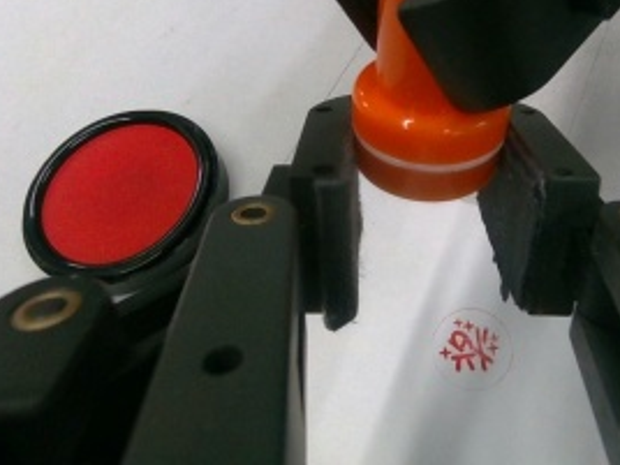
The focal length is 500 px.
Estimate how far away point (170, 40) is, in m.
0.226
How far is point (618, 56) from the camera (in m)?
0.201
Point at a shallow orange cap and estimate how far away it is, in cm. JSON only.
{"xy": [429, 144], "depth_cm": 7.9}
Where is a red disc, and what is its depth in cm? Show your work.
Position in the image: (121, 186)
Edges: (60, 254), (179, 135)
Span in pixels = √((179 - 60)² + (254 - 135)²) = 168 px
Real span ≈ 5.5 cm
Depth = focal length · real span / span in pixels = 500 · 5.5 / 168 = 16.4 cm
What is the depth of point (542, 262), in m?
0.086
